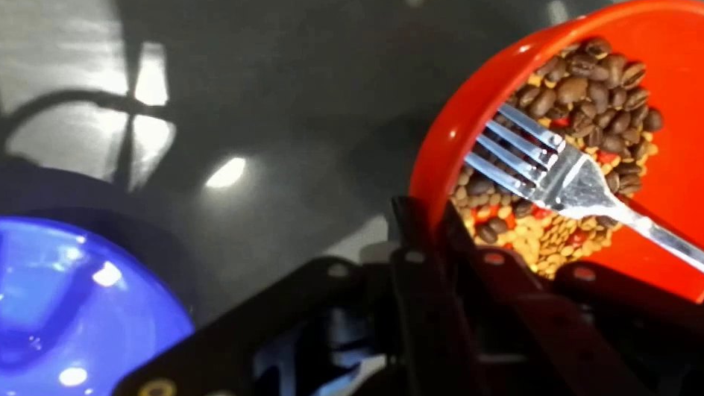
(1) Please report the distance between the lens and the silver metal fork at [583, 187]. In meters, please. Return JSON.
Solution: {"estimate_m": 0.20}
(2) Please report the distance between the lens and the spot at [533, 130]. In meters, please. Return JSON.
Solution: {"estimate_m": 0.19}
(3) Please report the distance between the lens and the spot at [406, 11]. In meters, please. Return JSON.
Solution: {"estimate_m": 0.23}
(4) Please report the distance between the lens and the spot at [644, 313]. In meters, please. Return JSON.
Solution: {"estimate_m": 0.11}
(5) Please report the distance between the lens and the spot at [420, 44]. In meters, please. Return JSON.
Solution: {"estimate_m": 0.24}
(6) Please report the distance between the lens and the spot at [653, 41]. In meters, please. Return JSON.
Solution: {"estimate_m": 0.19}
